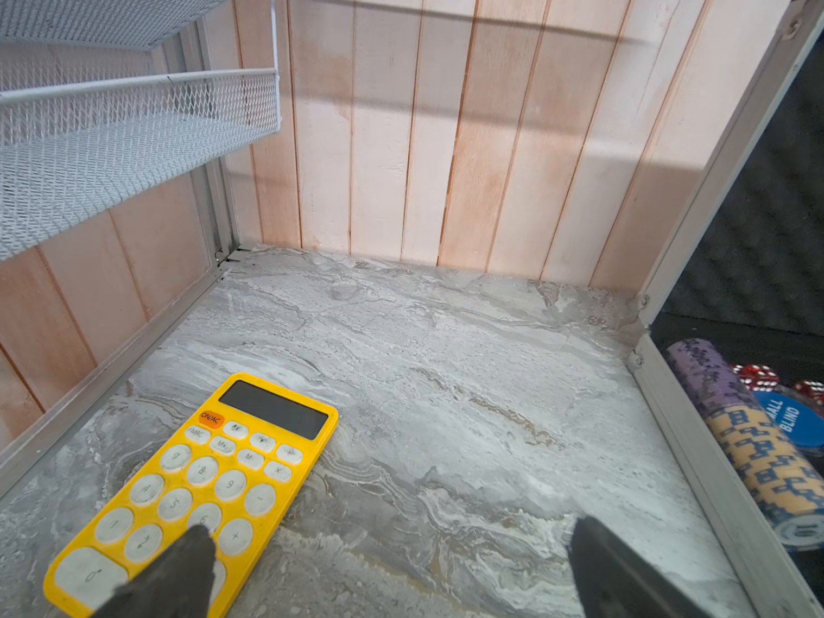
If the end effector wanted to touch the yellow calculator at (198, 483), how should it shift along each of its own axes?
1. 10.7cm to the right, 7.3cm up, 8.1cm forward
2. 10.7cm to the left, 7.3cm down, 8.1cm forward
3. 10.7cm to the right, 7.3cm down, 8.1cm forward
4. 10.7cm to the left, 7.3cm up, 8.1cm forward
2.
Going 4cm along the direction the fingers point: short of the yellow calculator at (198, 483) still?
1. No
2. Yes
2.
